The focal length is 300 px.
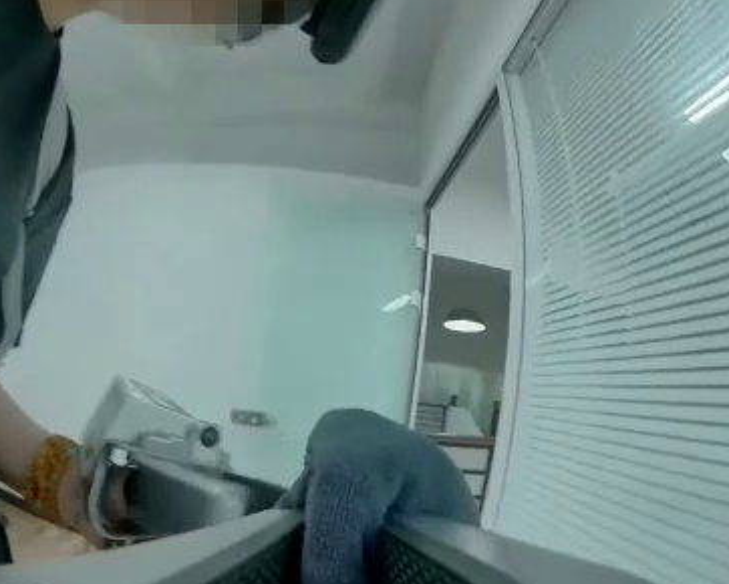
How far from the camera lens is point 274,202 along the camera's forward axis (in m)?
1.61

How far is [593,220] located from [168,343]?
1.65 m

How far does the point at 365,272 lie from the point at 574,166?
43.75 inches

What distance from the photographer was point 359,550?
0.07 metres

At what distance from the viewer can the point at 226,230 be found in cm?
152.8

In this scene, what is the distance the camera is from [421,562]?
58 mm

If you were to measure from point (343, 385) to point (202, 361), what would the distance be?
2.295 feet

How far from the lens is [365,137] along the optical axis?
5.130 ft

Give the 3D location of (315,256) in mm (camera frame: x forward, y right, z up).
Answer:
(1562, -249, 183)

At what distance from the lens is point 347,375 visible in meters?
1.41

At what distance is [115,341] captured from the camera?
127.9 cm

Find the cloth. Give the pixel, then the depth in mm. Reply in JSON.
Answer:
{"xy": [349, 510], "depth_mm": 72}

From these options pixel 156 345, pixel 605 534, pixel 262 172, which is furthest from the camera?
pixel 262 172

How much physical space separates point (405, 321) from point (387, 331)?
110mm

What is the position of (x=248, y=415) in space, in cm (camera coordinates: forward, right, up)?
(127.3, -54.5, -56.4)

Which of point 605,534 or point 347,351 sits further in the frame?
point 347,351

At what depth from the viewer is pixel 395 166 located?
1.68 metres

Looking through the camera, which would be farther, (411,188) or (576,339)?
(411,188)
